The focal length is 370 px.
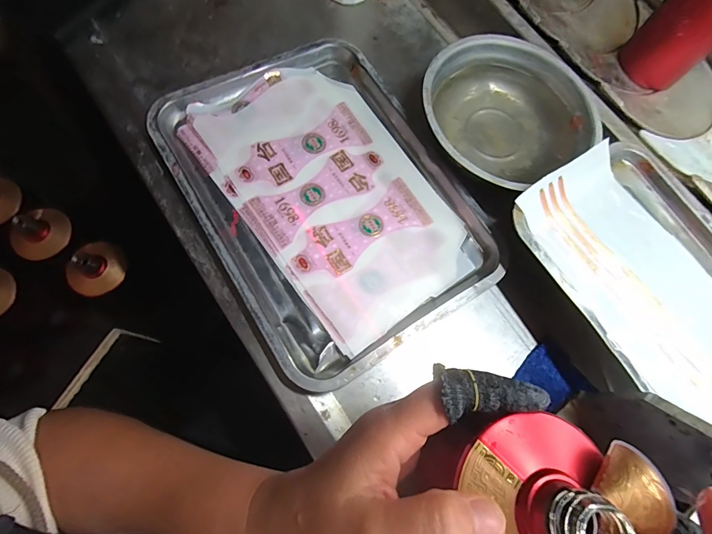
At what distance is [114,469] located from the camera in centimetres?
22.8

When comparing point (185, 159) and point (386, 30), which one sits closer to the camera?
point (185, 159)

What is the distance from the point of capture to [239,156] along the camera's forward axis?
395 mm

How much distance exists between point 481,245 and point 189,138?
332mm

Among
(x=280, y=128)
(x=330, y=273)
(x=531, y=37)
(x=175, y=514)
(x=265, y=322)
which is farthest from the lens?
(x=531, y=37)

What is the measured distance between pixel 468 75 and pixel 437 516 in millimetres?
448

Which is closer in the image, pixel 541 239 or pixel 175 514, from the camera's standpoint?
pixel 175 514

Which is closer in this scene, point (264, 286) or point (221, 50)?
point (264, 286)

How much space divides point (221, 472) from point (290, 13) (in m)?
0.514

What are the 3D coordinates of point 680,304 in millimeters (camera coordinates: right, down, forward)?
(321, 37, 366)

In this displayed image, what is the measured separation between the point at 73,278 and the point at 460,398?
0.550 metres

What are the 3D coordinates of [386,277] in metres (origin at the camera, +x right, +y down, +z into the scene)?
(0.031, 0.011, 0.373)

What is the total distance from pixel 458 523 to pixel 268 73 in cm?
45.0

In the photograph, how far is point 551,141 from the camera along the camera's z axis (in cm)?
44.3

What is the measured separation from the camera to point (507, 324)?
0.384 meters

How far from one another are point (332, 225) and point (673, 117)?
1.503ft

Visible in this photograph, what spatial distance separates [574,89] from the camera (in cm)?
43.5

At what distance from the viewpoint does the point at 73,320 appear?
0.634 metres

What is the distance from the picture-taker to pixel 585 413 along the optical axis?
339mm

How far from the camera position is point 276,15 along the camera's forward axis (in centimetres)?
47.1

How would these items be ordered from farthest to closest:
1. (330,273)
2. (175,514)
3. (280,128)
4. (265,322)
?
(280,128) > (330,273) > (265,322) > (175,514)

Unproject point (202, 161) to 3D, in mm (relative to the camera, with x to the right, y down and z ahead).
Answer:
(-161, -111, 390)

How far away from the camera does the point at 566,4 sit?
0.508m
